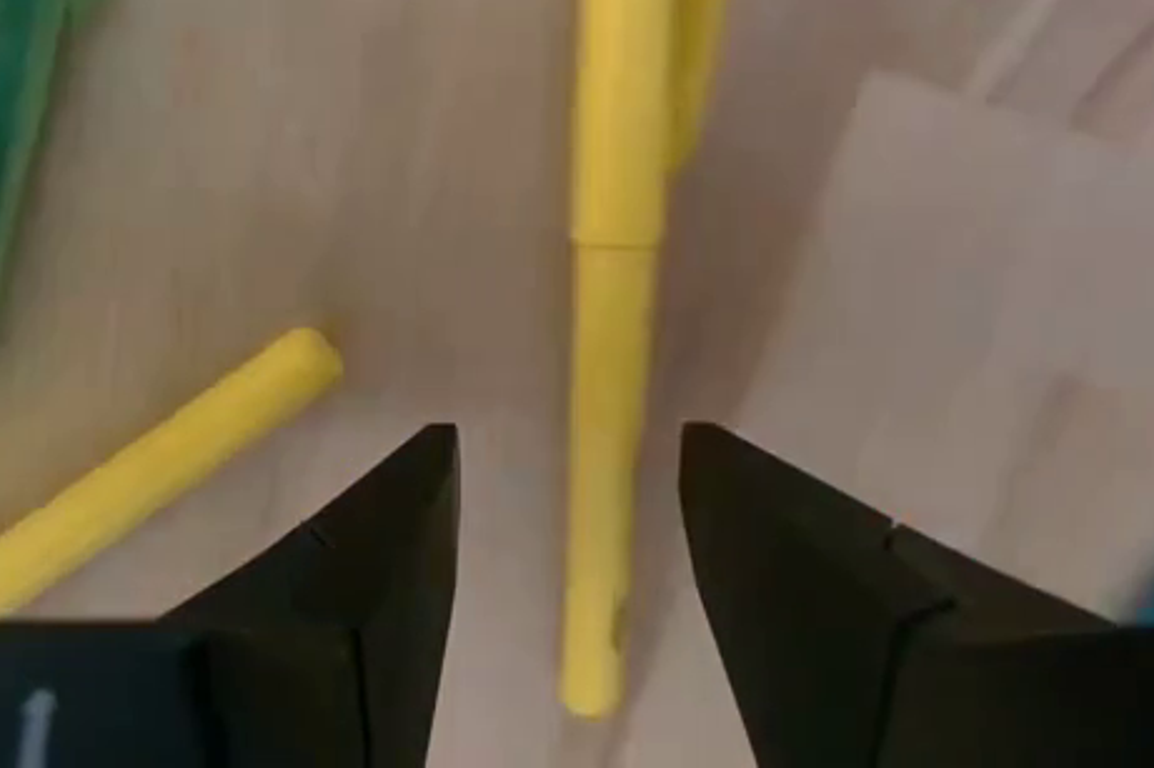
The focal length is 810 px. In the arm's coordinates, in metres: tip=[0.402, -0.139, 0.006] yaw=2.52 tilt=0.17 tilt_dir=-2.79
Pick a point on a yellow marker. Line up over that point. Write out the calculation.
Yellow marker: pixel (607, 296)
Spot straight below the gripper: (568, 446)
Error right in the picture ≈ 0.005 m
Error up in the picture ≈ 0.022 m
Picture right, in the arm's axes = (cos(yaw), sin(yaw)) = (cos(2.52), sin(2.52)) = (-0.813, 0.582)
Picture up, in the arm's axes = (-sin(yaw), cos(yaw)) = (-0.582, -0.813)
Move = error right × picture right + error up × picture up = 0.005 × (-0.813, 0.582) + 0.022 × (-0.582, -0.813) = (-0.017, -0.015) m
New position = tip + move = (0.402, -0.139) + (-0.017, -0.015) = (0.385, -0.154) m
Distance to move = √((-0.017)² + (-0.015)²) = 0.023 m
Lined up already (within 0.02 m)? 0.023 ≥ 0.02, so no
